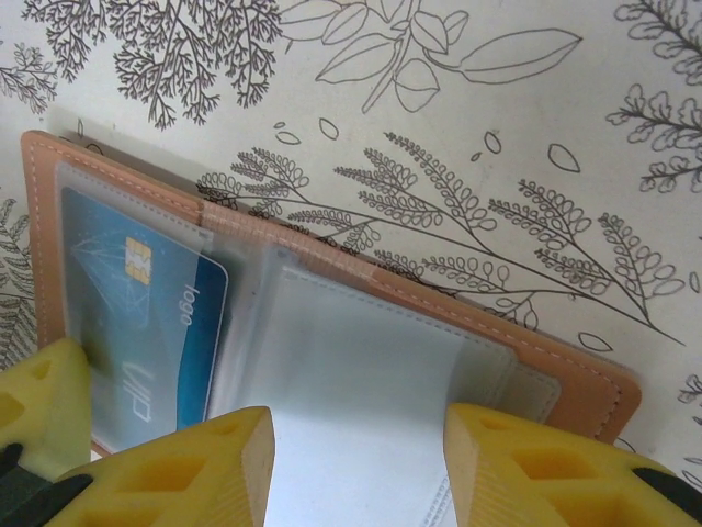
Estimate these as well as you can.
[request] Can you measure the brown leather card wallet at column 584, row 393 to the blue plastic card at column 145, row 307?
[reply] 0.107 meters
